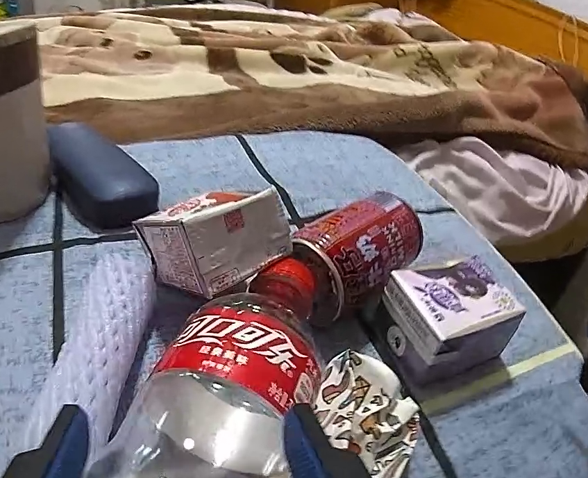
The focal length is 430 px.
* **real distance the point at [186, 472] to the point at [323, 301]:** 12.3 centimetres.
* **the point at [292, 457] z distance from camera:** 9.6 centimetres.
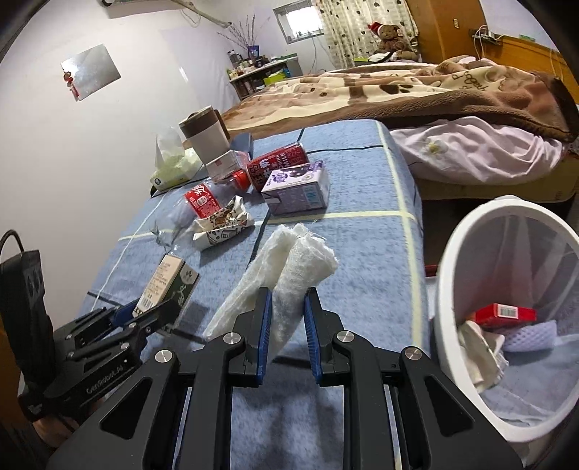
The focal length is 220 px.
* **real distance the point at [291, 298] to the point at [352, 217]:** 14.0 centimetres.
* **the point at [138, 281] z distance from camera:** 28.7 centimetres.
